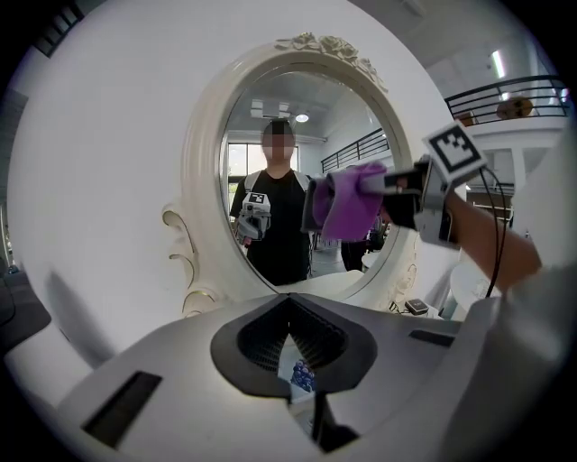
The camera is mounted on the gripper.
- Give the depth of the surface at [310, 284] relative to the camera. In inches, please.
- about 26.8 inches
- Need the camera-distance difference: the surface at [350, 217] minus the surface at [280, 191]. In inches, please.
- about -16.1 inches
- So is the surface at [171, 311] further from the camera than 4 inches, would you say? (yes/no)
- yes
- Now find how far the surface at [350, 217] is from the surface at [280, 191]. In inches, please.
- about 18.1 inches
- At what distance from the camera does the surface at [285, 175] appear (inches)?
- about 25.0 inches
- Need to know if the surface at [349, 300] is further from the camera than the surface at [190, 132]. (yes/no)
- yes
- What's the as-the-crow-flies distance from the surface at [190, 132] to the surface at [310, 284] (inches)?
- about 28.8 inches
